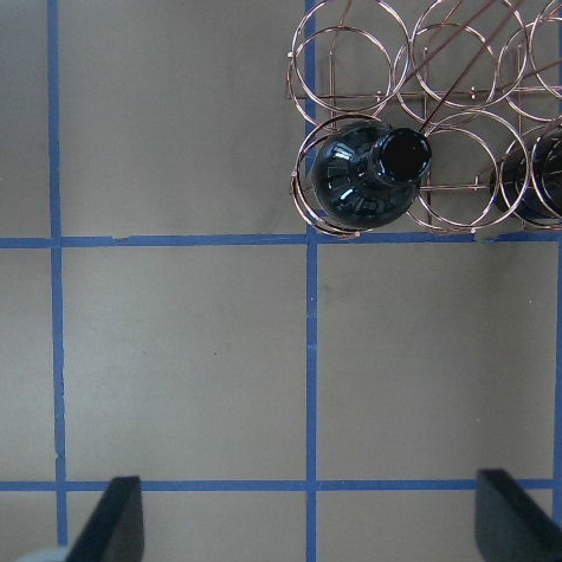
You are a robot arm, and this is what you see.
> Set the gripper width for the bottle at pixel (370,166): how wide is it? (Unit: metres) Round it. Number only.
0.07
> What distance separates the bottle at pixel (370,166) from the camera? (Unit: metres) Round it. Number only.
0.28
